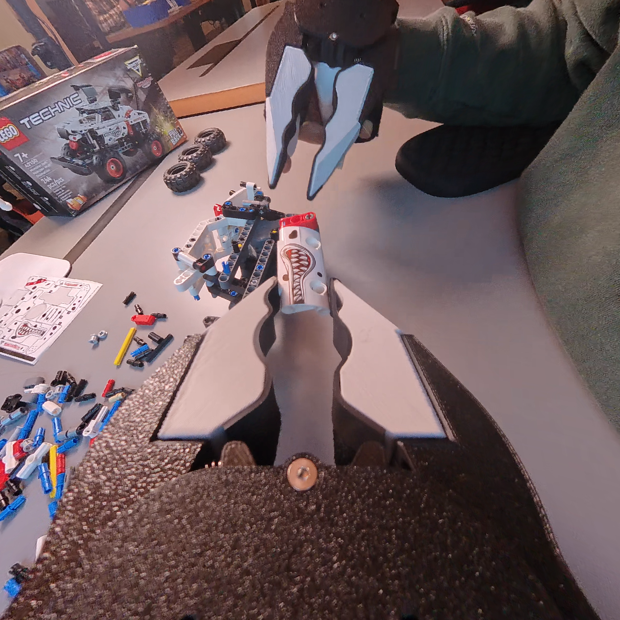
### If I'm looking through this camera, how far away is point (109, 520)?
0.049 metres.

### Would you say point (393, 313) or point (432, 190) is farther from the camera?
Point (432, 190).

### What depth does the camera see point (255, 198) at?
0.233 metres.

